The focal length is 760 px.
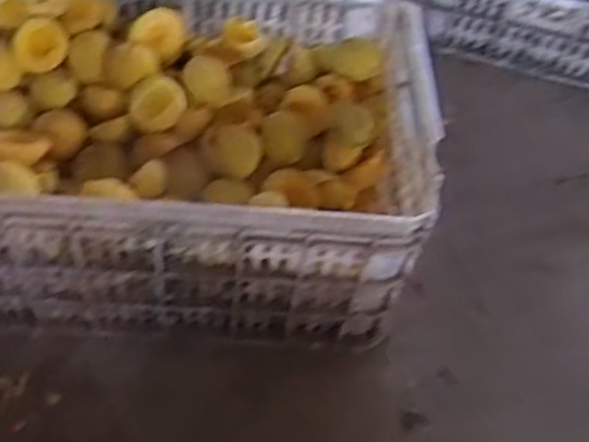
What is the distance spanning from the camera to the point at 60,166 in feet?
2.62

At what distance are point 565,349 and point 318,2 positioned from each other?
529mm

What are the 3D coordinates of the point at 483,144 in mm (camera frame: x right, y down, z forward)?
(312, -132, 1309)

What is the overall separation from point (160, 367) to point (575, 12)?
798 millimetres

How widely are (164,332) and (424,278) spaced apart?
337 mm

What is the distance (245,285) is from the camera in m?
0.81

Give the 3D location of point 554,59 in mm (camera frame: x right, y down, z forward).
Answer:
(413, -262, 1252)

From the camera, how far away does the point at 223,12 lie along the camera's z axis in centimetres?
90.9

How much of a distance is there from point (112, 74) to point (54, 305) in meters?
0.26

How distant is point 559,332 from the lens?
3.317 feet

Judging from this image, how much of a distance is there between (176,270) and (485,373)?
0.47 meters

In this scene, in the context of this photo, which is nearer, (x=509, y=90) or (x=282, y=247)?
(x=282, y=247)

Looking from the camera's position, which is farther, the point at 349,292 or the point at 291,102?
the point at 291,102

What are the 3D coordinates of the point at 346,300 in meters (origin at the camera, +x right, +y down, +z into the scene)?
(0.053, 0.083, 0.840)

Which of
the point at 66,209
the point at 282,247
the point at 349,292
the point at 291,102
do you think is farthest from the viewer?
the point at 291,102

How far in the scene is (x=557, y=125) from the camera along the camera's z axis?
4.332ft

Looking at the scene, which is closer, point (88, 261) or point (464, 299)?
point (88, 261)

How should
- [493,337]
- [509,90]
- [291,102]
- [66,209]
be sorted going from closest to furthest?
[66,209] → [291,102] → [493,337] → [509,90]

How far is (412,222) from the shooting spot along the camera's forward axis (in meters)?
0.70

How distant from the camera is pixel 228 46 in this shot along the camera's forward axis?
3.036ft

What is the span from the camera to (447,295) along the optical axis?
3.283 feet

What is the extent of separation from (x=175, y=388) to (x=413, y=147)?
15.17 inches

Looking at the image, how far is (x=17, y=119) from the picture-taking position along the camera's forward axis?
2.580ft
